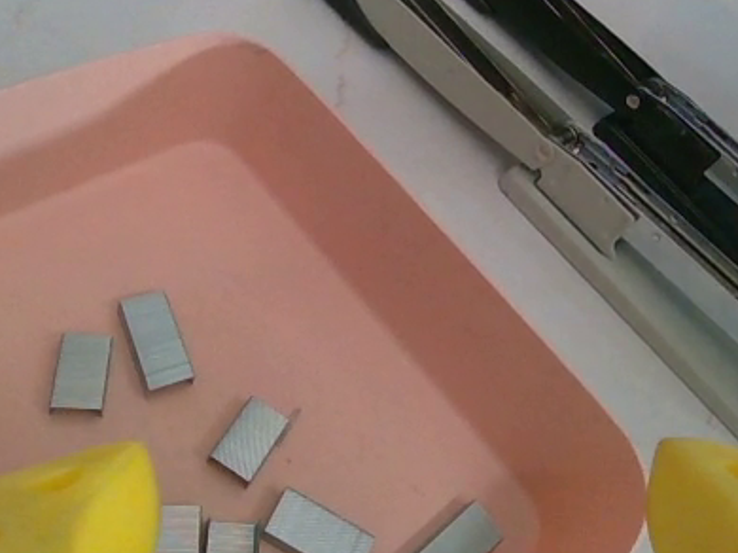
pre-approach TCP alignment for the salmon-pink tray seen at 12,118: 4 inches to the left, then 0 inches up
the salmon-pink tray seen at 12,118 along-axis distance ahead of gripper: 4 inches
